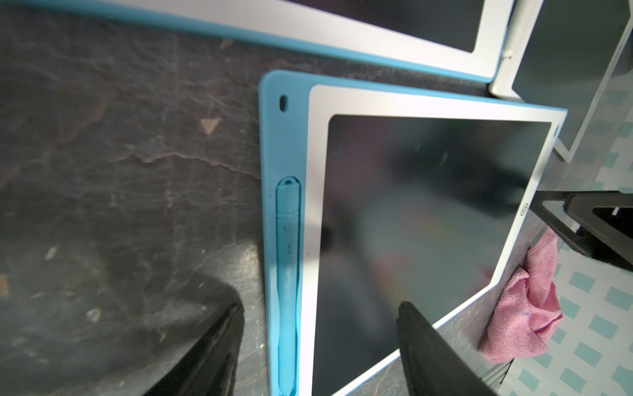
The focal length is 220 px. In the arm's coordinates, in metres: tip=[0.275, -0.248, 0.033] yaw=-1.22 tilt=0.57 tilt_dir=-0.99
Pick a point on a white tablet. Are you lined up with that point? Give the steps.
White tablet: pixel (442, 37)
Where the gripper would land: (304, 298)
Offset right in the image ≈ 0.071 m
Offset up in the image ≈ 0.108 m
Image right, in the arm's axes = (cos(yaw), sin(yaw)) = (cos(-1.22), sin(-1.22)) = (0.344, -0.939)
Image up, in the arm's axes = (-sin(yaw), cos(yaw)) = (0.939, 0.344)
Move = offset right × image right + offset up × image up = 0.071 × (0.344, -0.939) + 0.108 × (0.939, 0.344) = (0.126, -0.030) m
Target = tip + move = (0.275, -0.248) + (0.126, -0.030) = (0.401, -0.278) m
Length of the move = √(0.126² + (-0.030)²) = 0.130 m
Lined up (within 0.02 m)? 0.130 ≥ 0.02, so no
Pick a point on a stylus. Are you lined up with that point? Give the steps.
Stylus: pixel (288, 187)
Where the gripper would land: (304, 298)
Offset right in the image ≈ -0.005 m
Offset up in the image ≈ 0.054 m
Image right, in the arm's axes = (cos(yaw), sin(yaw)) = (cos(-1.22), sin(-1.22)) = (0.344, -0.939)
Image up, in the arm's axes = (-sin(yaw), cos(yaw)) = (0.939, 0.344)
Move = offset right × image right + offset up × image up = -0.005 × (0.344, -0.939) + 0.054 × (0.939, 0.344) = (0.049, 0.023) m
Target = tip + move = (0.275, -0.248) + (0.049, 0.023) = (0.324, -0.225) m
Length of the move = √(0.049² + 0.023²) = 0.054 m
Lined up (within 0.02 m)? 0.054 ≥ 0.02, so no
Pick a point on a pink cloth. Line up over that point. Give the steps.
Pink cloth: pixel (526, 315)
Where the gripper would land: (304, 298)
Offset right in the image ≈ 0.309 m
Offset up in the image ≈ -0.160 m
Image right, in the arm's axes = (cos(yaw), sin(yaw)) = (cos(-1.22), sin(-1.22)) = (0.344, -0.939)
Image up, in the arm's axes = (-sin(yaw), cos(yaw)) = (0.939, 0.344)
Move = offset right × image right + offset up × image up = 0.309 × (0.344, -0.939) + (-0.160) × (0.939, 0.344) = (-0.044, -0.345) m
Target = tip + move = (0.275, -0.248) + (-0.044, -0.345) = (0.231, -0.593) m
Length of the move = √((-0.044)² + (-0.345)²) = 0.348 m
Lined up before moving (within 0.02 m)? 0.348 ≥ 0.02, so no
